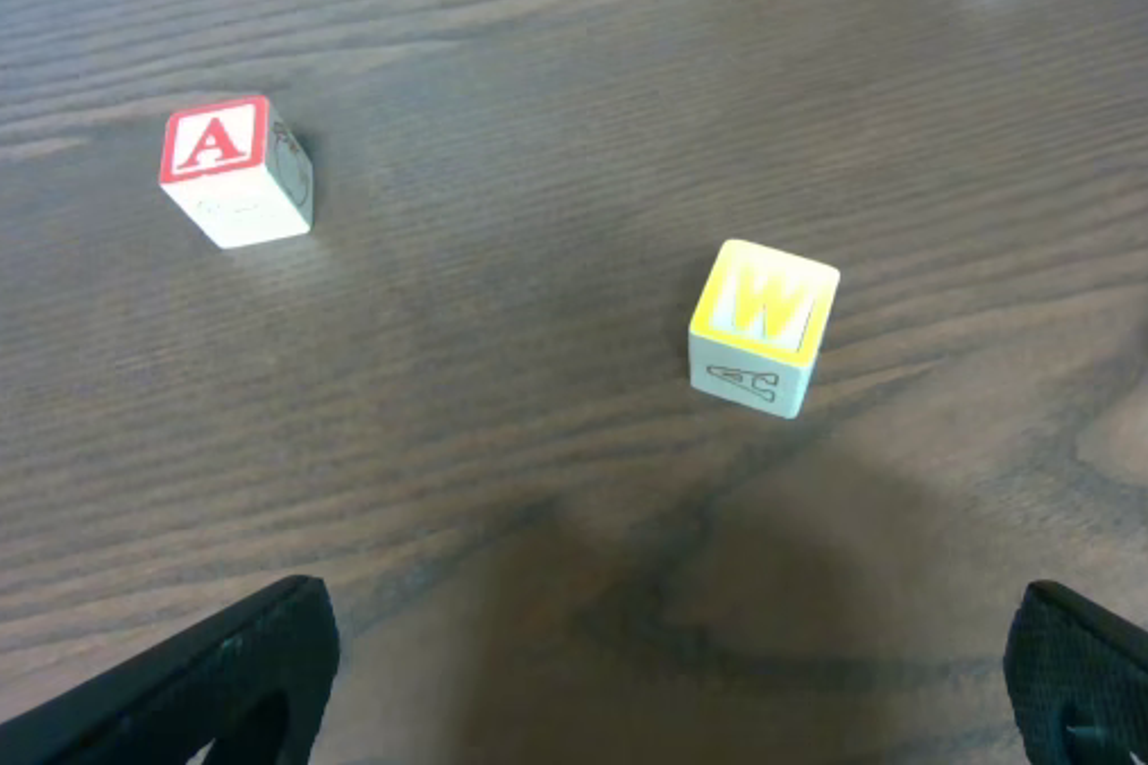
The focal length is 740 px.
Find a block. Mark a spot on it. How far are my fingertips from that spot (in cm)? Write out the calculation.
Where the fingertips would meet: at (656, 619), depth ~ 9.5 cm
Block: at (757, 327), depth ~ 17.3 cm
Ahead = object depth - fingertip depth = 17.3 - 9.5 = 7.8 cm
Right of the fingertips ~ 2.3 cm
Down from the fingertips ~ -4.1 cm
Straight-line distance = sqrt(ahead**2 + right**2 + down**2) = sqrt(7.8**2 + 2.3**2 + (-4.1)**2) = 9.1 cm
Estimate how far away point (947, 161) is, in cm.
23.3
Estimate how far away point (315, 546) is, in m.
0.185
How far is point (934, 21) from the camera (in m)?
0.264
